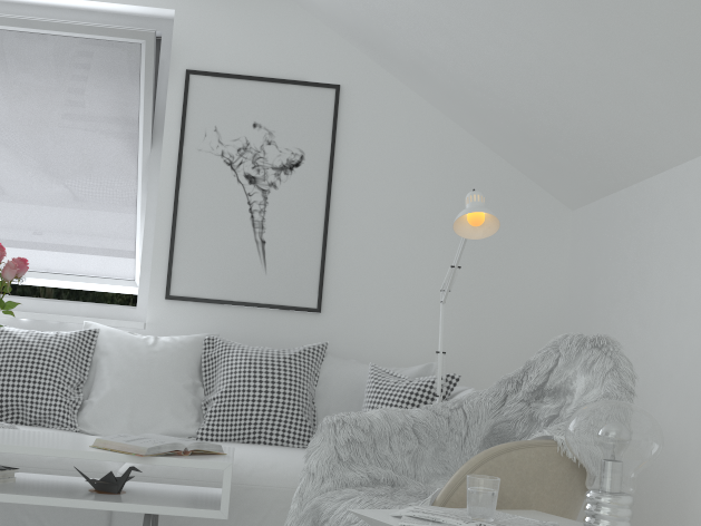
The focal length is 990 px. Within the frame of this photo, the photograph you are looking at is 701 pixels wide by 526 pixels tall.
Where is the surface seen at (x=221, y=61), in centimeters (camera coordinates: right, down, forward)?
(-60, -94, 464)

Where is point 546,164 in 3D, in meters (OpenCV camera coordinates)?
(0.86, -0.43, 4.44)

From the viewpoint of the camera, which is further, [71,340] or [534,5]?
[71,340]

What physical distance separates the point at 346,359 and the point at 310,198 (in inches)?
32.4

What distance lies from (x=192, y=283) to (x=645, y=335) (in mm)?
1999

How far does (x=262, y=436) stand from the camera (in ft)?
12.8

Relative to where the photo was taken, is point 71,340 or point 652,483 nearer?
point 652,483

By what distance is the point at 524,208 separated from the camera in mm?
4732

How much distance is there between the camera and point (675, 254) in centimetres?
355

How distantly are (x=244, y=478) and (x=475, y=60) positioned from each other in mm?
1850

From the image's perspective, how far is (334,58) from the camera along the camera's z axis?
4700 mm

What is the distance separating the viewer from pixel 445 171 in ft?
15.5

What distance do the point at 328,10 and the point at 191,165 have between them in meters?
0.93

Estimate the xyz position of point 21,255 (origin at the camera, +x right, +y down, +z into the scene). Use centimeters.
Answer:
(-166, -4, 493)

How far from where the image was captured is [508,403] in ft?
9.56

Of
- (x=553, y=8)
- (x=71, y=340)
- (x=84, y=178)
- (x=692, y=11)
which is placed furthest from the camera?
(x=84, y=178)

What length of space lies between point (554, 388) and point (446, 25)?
5.33 feet

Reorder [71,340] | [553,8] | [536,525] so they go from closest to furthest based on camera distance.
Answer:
1. [536,525]
2. [553,8]
3. [71,340]

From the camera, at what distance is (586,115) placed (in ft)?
12.3

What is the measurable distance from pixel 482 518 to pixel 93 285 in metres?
3.45

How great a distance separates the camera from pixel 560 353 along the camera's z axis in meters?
2.92

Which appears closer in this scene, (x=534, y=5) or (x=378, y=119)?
(x=534, y=5)

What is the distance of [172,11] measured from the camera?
4673 mm
